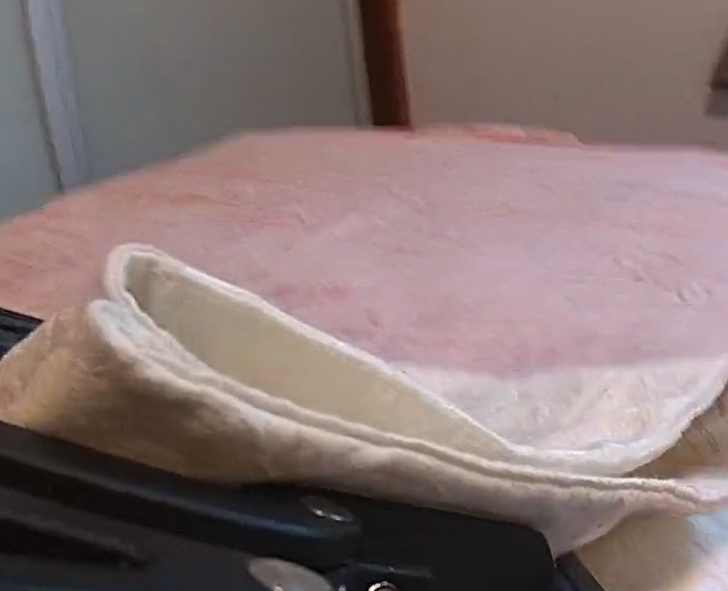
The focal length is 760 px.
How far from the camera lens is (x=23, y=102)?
3.555ft

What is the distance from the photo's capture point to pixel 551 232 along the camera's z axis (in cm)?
54.9

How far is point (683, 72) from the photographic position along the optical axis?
1.353 m

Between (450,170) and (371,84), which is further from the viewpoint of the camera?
(371,84)

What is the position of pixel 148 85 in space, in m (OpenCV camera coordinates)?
(-0.382, -0.376, 1.284)

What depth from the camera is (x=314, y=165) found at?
81.6 centimetres

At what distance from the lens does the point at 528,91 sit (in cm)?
158.8

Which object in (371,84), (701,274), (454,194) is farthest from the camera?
(371,84)

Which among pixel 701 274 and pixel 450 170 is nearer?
pixel 701 274

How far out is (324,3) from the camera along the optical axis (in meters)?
1.617

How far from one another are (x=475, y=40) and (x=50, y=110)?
0.928 m

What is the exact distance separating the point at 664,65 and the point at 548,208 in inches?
38.06

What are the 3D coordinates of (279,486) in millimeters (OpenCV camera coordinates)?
(-11, 23, 92)

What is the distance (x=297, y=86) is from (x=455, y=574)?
5.173ft

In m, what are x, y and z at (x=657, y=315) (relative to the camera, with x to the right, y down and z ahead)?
(0.164, 0.009, 0.406)

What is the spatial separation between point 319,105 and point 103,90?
0.566 m

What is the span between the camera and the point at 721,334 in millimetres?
373

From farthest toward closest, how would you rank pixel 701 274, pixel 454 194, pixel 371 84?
pixel 371 84 > pixel 454 194 > pixel 701 274

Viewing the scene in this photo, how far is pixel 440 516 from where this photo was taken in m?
0.099

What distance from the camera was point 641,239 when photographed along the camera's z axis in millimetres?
513

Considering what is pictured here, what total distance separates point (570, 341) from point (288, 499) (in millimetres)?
321

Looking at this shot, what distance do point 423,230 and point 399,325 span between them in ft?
0.537
